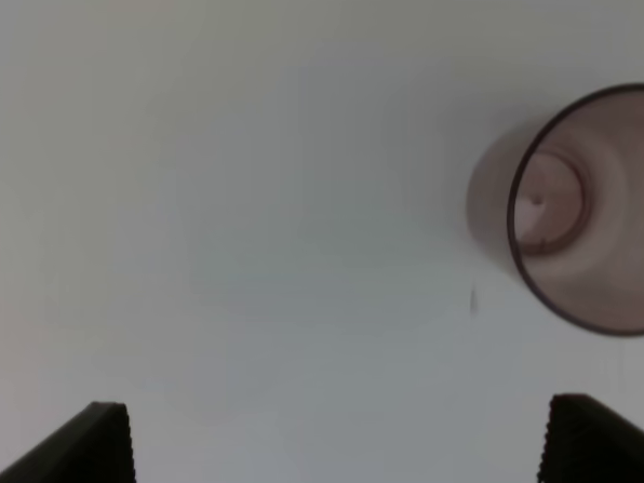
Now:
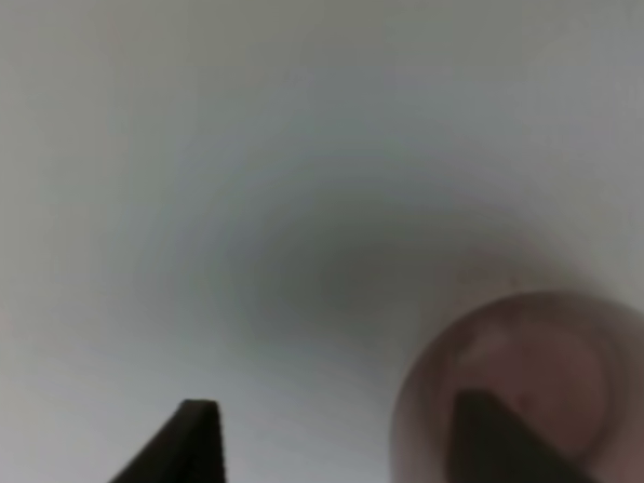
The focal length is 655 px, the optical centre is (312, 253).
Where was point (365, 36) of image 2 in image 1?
out of view
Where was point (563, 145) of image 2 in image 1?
[600, 32]
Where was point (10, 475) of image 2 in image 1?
[261, 198]
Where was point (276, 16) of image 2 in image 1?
out of view
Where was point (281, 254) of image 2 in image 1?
[440, 78]
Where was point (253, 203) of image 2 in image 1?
[429, 47]
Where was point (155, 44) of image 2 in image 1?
out of view
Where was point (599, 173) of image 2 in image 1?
[618, 50]
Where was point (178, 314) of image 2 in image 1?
[377, 108]
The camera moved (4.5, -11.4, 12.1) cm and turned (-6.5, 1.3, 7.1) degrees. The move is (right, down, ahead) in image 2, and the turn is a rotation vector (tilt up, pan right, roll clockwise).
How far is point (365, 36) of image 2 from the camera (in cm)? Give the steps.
In image 1: out of view, so can't triangulate
Depth by eye ≈ 14.4 cm
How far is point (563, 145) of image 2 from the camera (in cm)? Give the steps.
In image 1: (600, 32)
Lens distortion: small
Corrected for the turn = (600, 32) rotated by (6.5, -1.3, -7.1) degrees = (561, -87)
Parallax in y = -87 − 145 = -232 px
Pixels from centre = -87 − 253 = -340 px
Depth = (focal length × move down − pixels from centre × move ahead) / parallax = (655 × (-11.4) − (-340) × 12.1) / (-232) = (-7467 − (-4114)) / (-232) = -3353 / (-232) = 14.5 cm
